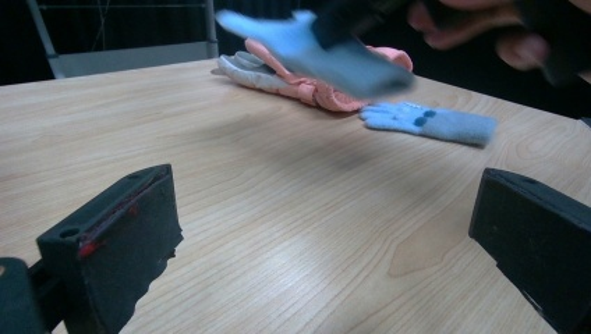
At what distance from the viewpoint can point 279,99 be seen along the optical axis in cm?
37.2

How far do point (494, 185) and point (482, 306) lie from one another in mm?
100

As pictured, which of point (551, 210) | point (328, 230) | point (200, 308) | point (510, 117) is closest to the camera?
point (551, 210)

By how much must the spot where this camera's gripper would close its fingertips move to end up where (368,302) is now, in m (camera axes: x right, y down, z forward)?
(0.025, 0.058, 0.031)

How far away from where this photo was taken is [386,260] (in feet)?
0.54

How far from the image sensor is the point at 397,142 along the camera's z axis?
286mm

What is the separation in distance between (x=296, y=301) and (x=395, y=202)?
104 mm

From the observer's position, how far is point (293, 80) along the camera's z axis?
0.34 meters

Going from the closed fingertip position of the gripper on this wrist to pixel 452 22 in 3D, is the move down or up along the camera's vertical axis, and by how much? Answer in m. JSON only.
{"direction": "up", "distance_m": 0.082}

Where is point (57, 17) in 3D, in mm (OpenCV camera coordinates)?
(-1029, -652, 1305)

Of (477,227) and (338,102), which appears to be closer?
(477,227)

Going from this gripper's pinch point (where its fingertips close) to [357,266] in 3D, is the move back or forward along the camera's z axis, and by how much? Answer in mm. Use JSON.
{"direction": "forward", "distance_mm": 49}

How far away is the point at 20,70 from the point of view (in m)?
1.29

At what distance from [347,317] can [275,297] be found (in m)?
0.04

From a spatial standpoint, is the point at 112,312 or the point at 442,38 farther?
the point at 442,38

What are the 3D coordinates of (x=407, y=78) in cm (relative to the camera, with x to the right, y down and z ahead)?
(7.5, -5.8, 19.8)

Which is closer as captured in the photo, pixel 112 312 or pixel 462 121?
pixel 112 312

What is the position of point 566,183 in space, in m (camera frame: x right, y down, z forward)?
(0.218, 0.013, 0.240)

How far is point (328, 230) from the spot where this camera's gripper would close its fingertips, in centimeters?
7.9

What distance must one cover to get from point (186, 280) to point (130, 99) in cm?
28.1

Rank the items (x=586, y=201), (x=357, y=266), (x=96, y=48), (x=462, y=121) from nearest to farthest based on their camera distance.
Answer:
(x=357, y=266)
(x=586, y=201)
(x=462, y=121)
(x=96, y=48)

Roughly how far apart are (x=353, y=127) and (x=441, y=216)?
0.14m

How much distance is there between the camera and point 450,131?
28.8cm

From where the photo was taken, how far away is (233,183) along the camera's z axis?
221 mm

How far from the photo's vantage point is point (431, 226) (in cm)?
19.0

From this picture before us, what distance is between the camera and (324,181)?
0.23 meters

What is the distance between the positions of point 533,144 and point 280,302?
0.990 feet
